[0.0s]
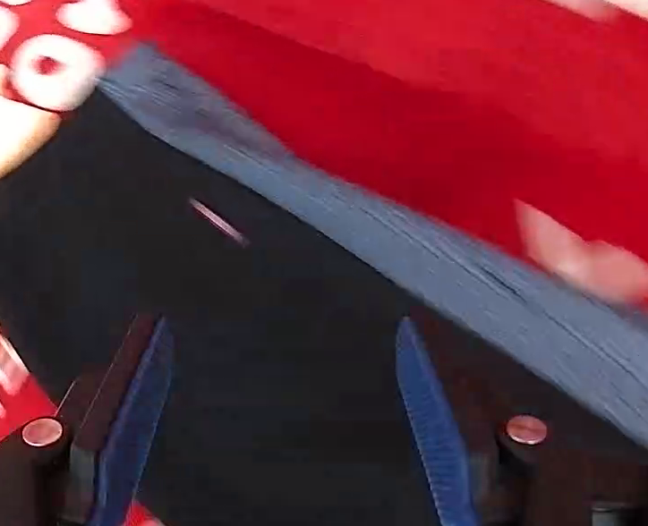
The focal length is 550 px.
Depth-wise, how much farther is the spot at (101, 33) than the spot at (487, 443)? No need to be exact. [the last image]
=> 290mm
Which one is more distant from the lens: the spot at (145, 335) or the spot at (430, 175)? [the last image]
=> the spot at (430, 175)
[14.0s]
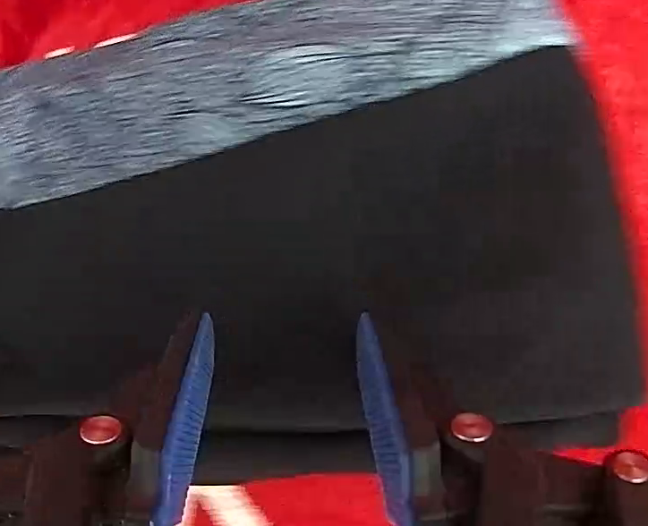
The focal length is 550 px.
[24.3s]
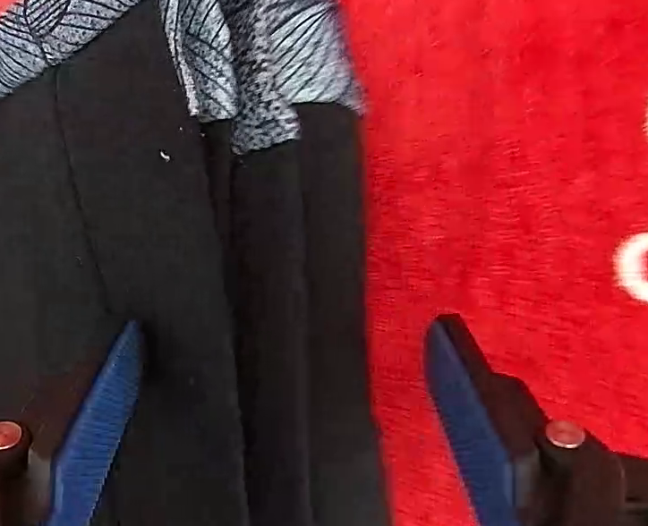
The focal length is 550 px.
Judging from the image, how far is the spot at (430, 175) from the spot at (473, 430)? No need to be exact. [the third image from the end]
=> 190mm
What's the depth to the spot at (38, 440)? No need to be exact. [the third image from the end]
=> 76mm
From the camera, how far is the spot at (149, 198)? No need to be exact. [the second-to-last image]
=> 197mm
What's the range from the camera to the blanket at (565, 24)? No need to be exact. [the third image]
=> 145mm
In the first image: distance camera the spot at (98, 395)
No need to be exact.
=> 91mm
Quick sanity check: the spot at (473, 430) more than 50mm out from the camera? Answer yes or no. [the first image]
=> yes
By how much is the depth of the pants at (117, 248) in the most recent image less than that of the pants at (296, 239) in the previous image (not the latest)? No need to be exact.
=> 52mm
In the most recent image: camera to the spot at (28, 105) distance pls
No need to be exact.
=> 137mm
